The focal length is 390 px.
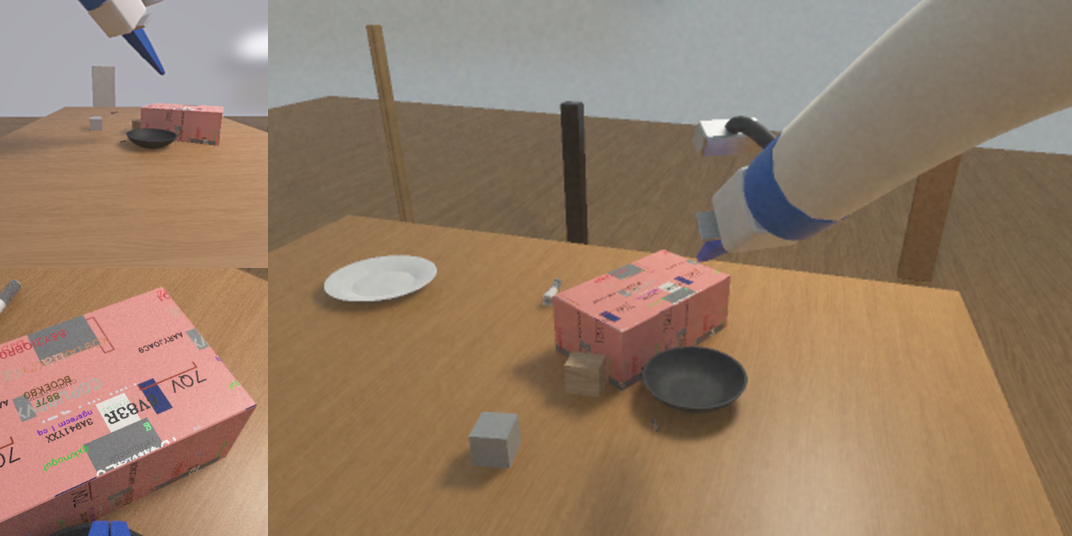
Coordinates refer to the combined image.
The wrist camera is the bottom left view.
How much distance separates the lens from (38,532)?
0.235m

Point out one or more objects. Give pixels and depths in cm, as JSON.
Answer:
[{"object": "box", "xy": [71, 424], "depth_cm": 22.7}]

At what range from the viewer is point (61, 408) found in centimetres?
23.3

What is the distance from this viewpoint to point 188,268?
42.4 centimetres

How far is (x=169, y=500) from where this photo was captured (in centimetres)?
28.3

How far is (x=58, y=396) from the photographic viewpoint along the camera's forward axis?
237mm

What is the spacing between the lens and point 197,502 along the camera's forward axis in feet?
0.931

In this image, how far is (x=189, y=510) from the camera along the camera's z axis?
0.919 ft
